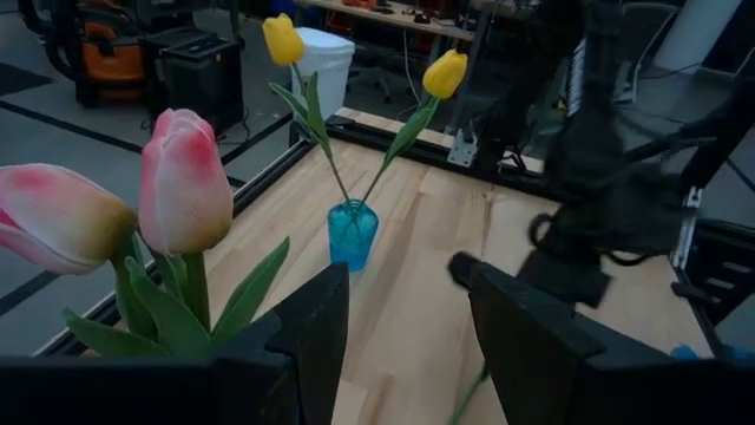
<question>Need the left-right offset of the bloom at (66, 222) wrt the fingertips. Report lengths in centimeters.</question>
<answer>12.3 cm to the left.</answer>
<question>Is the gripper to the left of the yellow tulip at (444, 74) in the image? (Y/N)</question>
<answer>Y.</answer>
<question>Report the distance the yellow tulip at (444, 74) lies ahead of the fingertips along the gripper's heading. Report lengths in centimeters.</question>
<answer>28.0 cm.</answer>
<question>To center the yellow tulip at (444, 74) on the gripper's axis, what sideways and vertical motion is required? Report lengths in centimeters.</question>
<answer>4.8 cm to the right, 5.7 cm up.</answer>
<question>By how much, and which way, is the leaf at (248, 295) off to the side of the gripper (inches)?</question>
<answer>2.9 in to the left.</answer>
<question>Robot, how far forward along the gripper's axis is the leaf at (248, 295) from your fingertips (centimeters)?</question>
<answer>6.3 cm.</answer>
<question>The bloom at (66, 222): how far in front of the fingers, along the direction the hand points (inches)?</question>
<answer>1.2 in.</answer>
